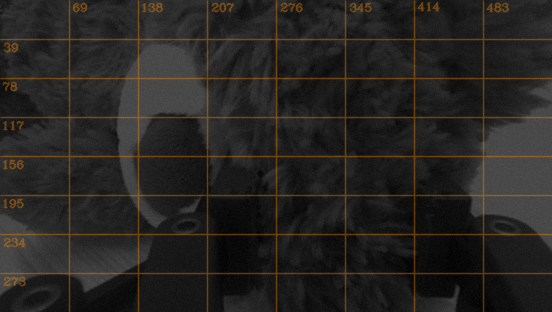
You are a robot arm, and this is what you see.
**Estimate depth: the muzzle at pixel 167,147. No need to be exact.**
5 in

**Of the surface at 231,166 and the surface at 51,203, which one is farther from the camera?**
The surface at 51,203

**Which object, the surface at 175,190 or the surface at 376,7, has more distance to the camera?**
The surface at 175,190

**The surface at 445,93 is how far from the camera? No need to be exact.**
3 in

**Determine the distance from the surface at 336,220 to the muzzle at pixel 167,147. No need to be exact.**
3 in

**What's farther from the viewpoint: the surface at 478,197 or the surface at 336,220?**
The surface at 478,197

